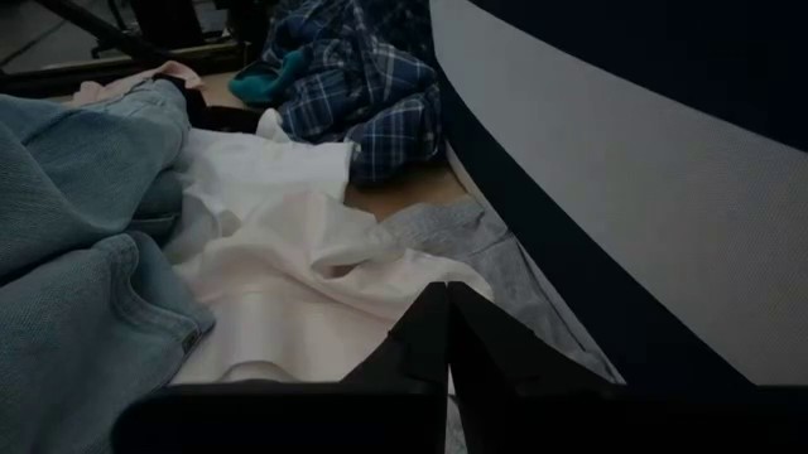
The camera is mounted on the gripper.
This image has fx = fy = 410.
If I wanted my jaws lined up with the plaid shirt at (362, 100), how far would I slide sideways in inches?
2.0 inches left
how much left or right till im lined up with the light blue garment at (105, 322)
Give it in inches.
6.1 inches left
In this wrist-cam shot, is the grey garment at (452, 231) on the left or the right side of the fingers?
right
How far does the hand have to reach forward to get level with the light blue garment at (105, 322) in inches?
2.7 inches
How far does the arm still need to advance before the fingertips are even with the grey garment at (452, 231) in inches?
7.0 inches
